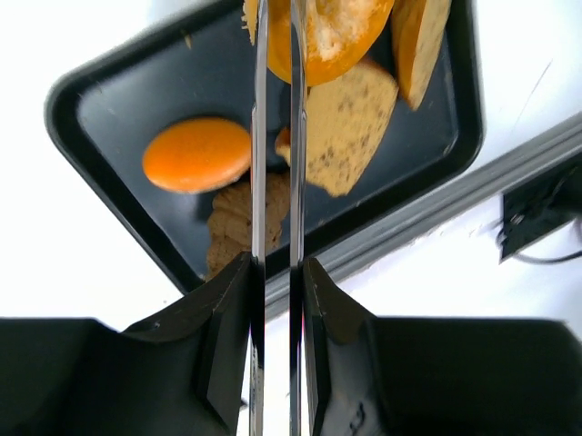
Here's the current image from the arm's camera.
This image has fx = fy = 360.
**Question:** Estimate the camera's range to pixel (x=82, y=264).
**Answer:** 31.6 cm

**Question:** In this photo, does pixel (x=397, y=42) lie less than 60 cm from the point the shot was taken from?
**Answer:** yes

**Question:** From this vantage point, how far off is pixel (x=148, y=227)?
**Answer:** 30.9 cm

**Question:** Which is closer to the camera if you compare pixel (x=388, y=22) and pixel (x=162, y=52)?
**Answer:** pixel (x=162, y=52)

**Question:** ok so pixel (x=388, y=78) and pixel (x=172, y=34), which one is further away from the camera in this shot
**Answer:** pixel (x=388, y=78)

